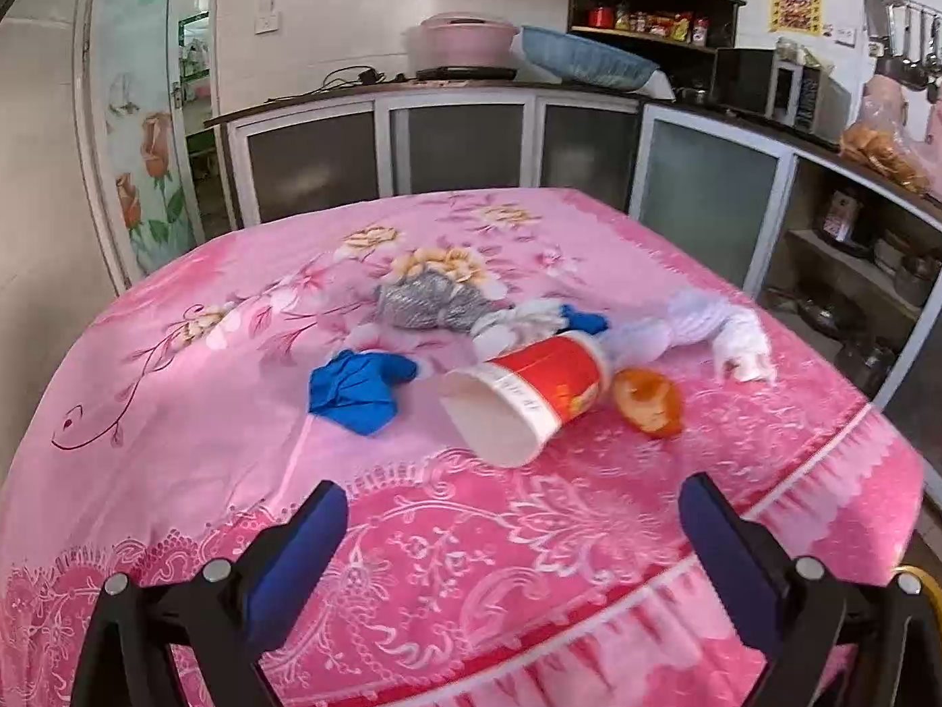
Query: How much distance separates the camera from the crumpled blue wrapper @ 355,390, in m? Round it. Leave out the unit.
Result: 0.24
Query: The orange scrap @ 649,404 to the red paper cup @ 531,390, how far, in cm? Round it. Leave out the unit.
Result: 9
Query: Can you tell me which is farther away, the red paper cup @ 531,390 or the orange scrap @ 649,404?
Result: orange scrap
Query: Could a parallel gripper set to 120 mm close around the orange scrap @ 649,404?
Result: Yes.
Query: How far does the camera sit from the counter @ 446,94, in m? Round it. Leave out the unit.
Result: 0.98
